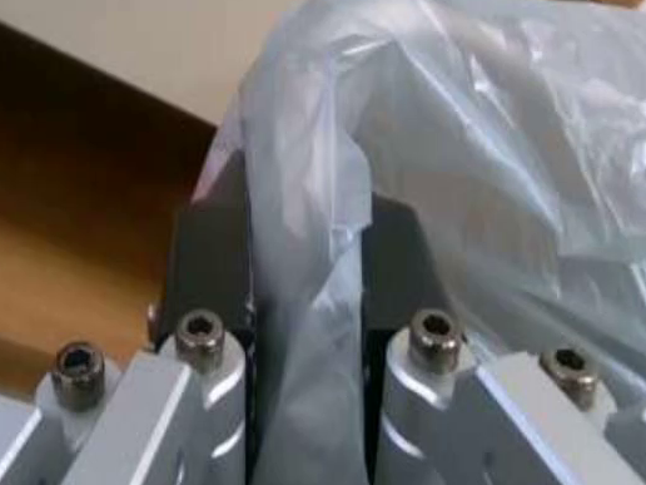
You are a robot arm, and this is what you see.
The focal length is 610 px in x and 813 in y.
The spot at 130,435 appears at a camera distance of 3 in.
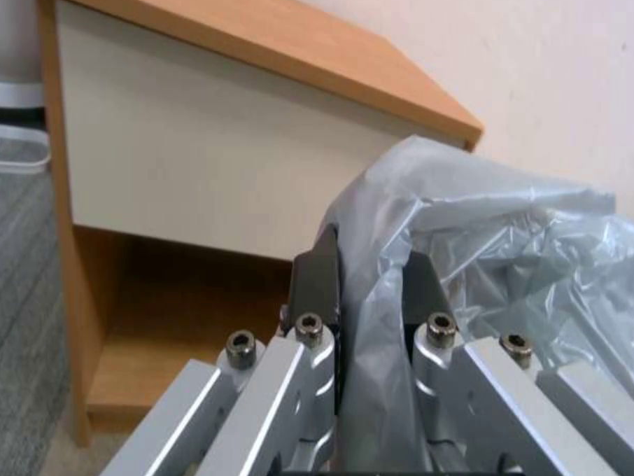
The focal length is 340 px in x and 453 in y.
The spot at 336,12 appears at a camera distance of 24 in.
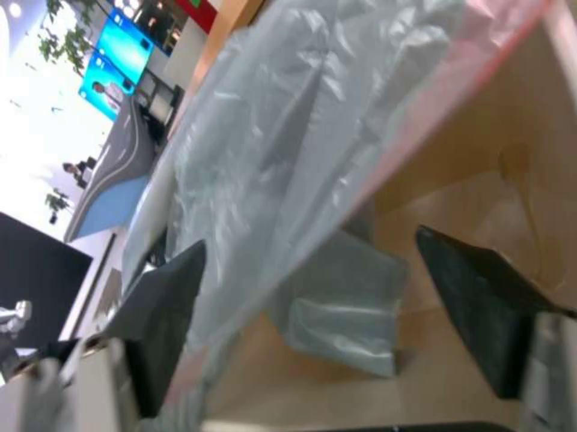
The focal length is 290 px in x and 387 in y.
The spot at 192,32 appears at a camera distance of 39 in.
